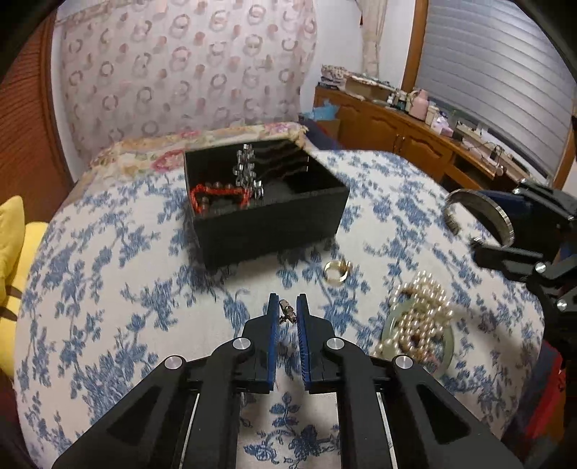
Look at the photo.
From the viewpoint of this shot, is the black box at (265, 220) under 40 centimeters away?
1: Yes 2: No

1

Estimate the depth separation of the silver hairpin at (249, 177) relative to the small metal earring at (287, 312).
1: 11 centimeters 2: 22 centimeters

1

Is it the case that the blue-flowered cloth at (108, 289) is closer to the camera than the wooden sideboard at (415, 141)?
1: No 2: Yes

2

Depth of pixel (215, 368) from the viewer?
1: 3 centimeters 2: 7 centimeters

2

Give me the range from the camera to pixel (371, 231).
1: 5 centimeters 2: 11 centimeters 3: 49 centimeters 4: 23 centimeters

4

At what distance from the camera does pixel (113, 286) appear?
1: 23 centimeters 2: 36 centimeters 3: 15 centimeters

3

